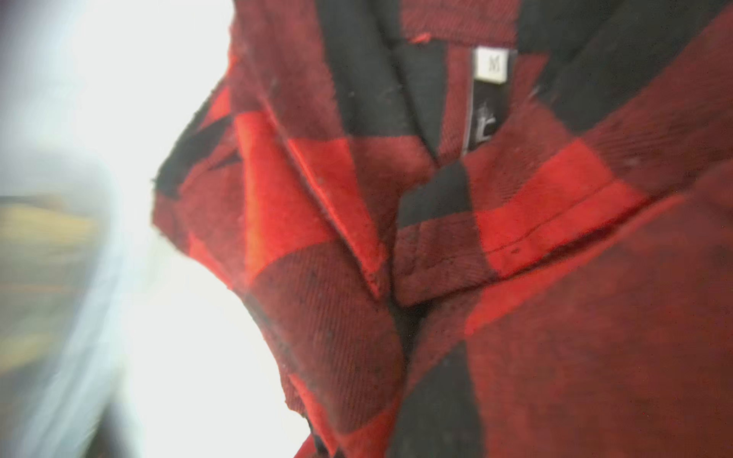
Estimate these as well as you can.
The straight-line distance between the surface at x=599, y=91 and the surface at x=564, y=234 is 1.4 in.
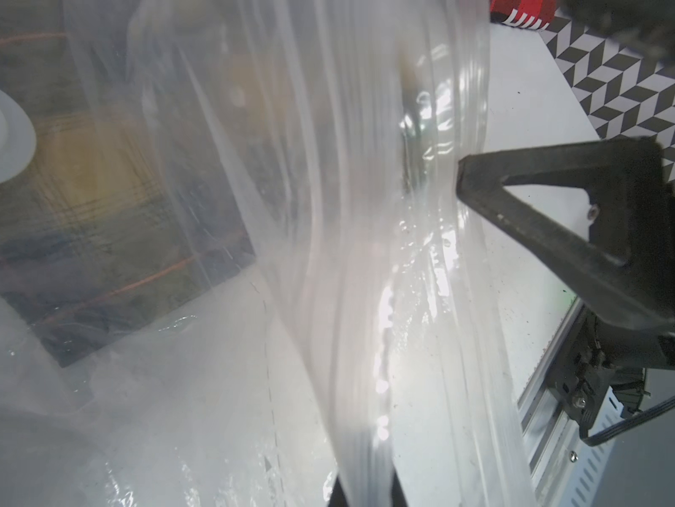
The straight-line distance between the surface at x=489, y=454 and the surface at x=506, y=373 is 2.7 in.
